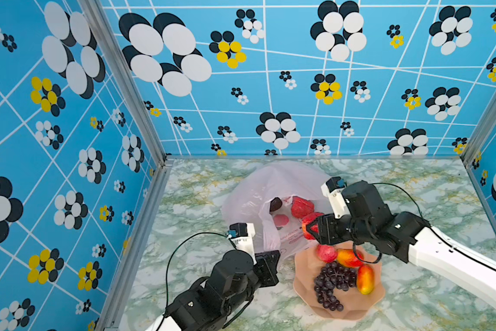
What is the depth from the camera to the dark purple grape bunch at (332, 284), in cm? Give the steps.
Real span ≈ 9.3 cm
Opposite edges: (317, 276), (346, 291)
Apparent span = sqrt((346 - 317)^2 + (291 - 276)^2) = 33 px
Focal length ≈ 320 px
Depth = focal length * real span / apparent span = 320 * 9.3 / 33 = 90.2 cm
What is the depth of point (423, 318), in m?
0.855
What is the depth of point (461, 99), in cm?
108.0
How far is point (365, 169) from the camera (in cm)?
119.9
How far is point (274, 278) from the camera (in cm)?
66.0
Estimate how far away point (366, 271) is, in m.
0.859
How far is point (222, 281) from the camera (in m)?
0.543
